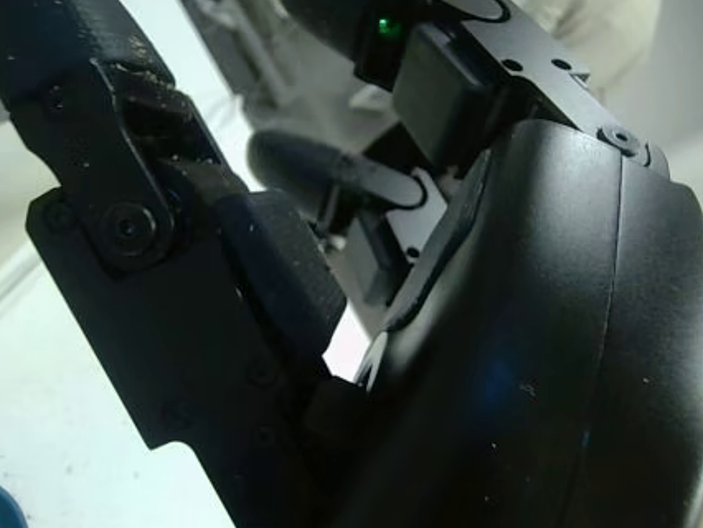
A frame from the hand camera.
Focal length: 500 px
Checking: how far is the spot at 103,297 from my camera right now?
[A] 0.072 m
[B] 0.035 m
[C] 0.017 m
A
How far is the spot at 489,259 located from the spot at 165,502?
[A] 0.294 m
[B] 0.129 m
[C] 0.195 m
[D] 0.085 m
A
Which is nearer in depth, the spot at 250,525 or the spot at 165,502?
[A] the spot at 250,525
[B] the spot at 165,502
A
